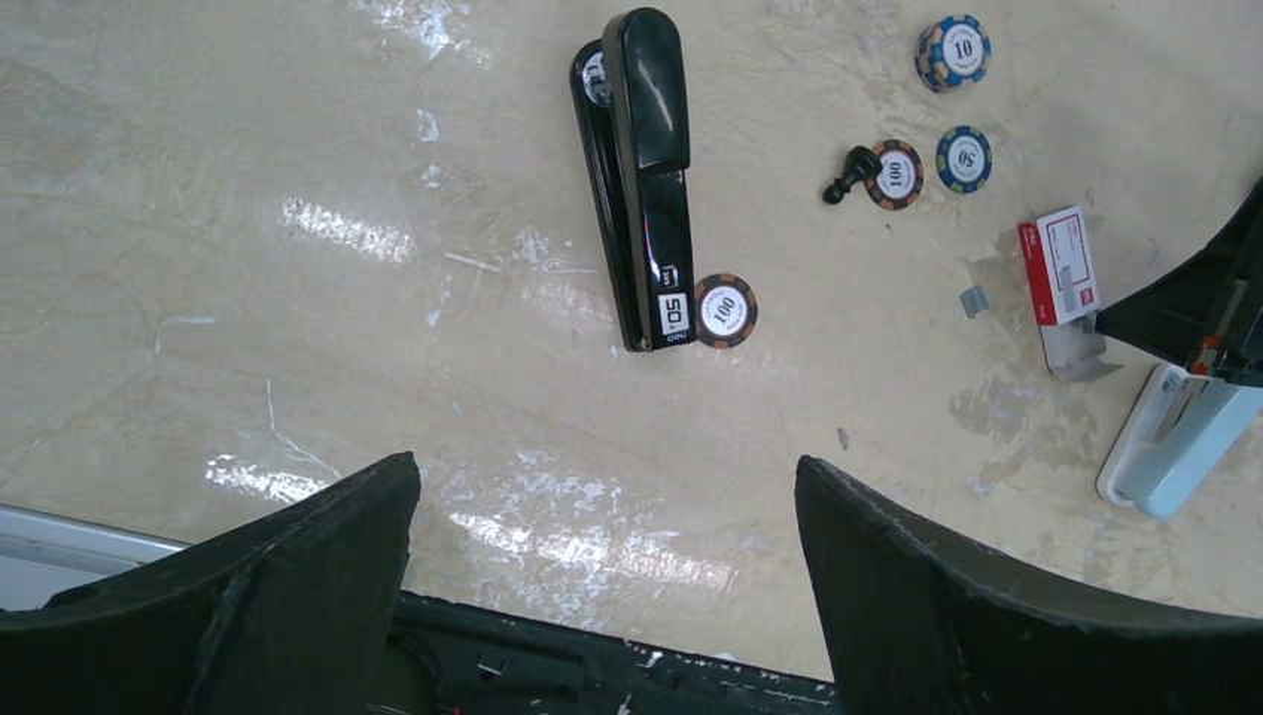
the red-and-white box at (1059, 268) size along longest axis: 6.6 centimeters
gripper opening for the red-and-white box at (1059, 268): 4.1 centimeters
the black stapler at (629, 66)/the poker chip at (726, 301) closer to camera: the black stapler
